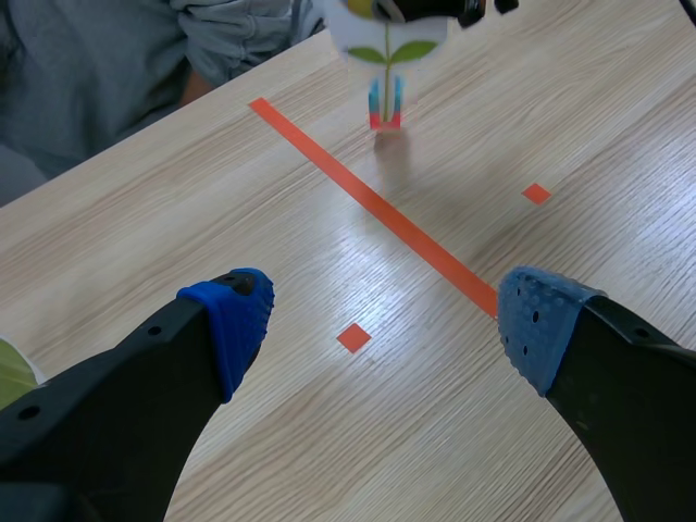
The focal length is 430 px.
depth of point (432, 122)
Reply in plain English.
Looking through the camera, point (432, 122) is about 0.465 meters away.

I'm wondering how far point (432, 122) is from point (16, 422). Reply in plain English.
The vector from point (16, 422) to point (432, 122) has a length of 0.465 meters.

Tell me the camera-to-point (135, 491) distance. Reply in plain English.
The distance from the camera to point (135, 491) is 0.078 meters.

